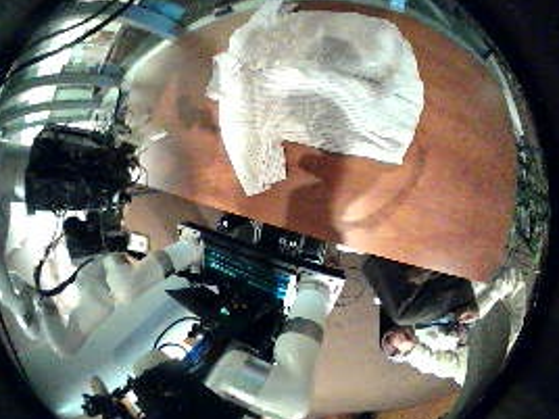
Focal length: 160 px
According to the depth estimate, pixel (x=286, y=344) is two hundred thirty-nine millimetres from the camera.
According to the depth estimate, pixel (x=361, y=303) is one thousand eighty-six millimetres from the camera.
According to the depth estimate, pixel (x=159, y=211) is one thousand five hundred eighty-nine millimetres from the camera.
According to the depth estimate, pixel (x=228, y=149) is three hundred thirty-three millimetres from the camera.
